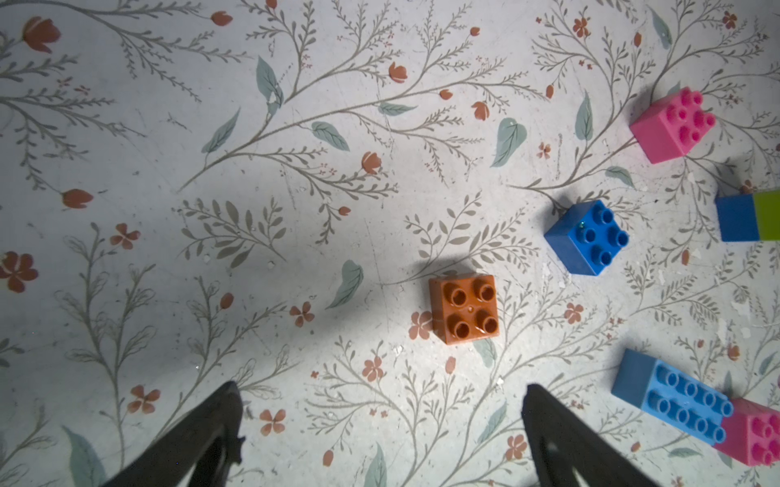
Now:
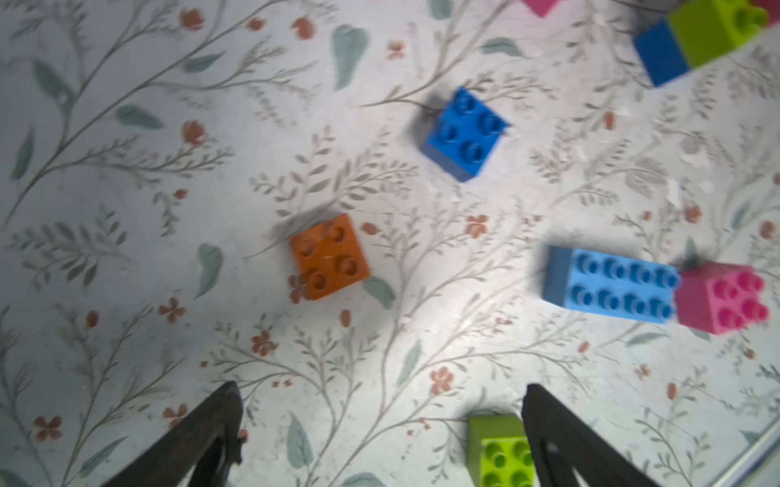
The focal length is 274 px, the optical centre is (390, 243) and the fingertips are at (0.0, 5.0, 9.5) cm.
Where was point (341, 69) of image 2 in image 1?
[500, 151]
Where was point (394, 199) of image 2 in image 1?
[515, 270]
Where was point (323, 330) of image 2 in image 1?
[429, 371]
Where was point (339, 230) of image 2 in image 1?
[487, 289]
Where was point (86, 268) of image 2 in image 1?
[239, 251]
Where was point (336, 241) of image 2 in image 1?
[483, 299]
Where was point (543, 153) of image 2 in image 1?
[634, 268]
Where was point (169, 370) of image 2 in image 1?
[280, 371]
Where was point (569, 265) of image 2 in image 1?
[651, 372]
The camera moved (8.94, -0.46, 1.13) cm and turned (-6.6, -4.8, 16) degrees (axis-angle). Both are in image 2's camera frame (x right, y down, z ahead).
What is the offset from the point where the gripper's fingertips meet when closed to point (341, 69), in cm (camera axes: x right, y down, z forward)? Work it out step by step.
Match in image 1: (500, 151)
Lens distortion: small
Without the rotation = (500, 151) rotated by (6.6, 4.8, -16) degrees = (497, 77)
Disparity in x = 497 - 341 = 156 px
Pixels from centre = 497 - 390 = 107 px
Depth = (focal length * move right - pixels from centre * move ahead) / disparity = (274 * 8.94 - 107 * 1.13) / 156 = (2449.56 - 120.91) / 156 = 2328.65 / 156 = 14.9 cm
Right of the camera ≈ -2.6 cm
Down from the camera ≈ -8.9 cm
Offset = (right, down, depth) - fingertips = (-2.6, -8.9, 14.9) - (0.0, 5.0, 9.5) = (-2.6, -13.9, 5.4) cm
Between the fingers? no
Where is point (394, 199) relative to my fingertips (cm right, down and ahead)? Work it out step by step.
Match in image 1: (515, 270)
Lens distortion: small
Without the rotation = (515, 270) rotated by (6.6, 4.8, -16) degrees = (542, 199)
Disparity in x = 542 - 394 = 148 px
Pixels from centre = 542 - 390 = 152 px
Depth = (focal length * move right - pixels from centre * move ahead) / disparity = (274 * 8.94 - 152 * 1.13) / 148 = (2449.56 - 171.76) / 148 = 2277.8 / 148 = 15.4 cm
Right of the camera ≈ 0.2 cm
Down from the camera ≈ -2.3 cm
Offset = (right, down, depth) - fingertips = (0.2, -2.3, 15.4) - (0.0, 5.0, 9.5) = (0.2, -7.3, 5.9) cm
Between the fingers? no
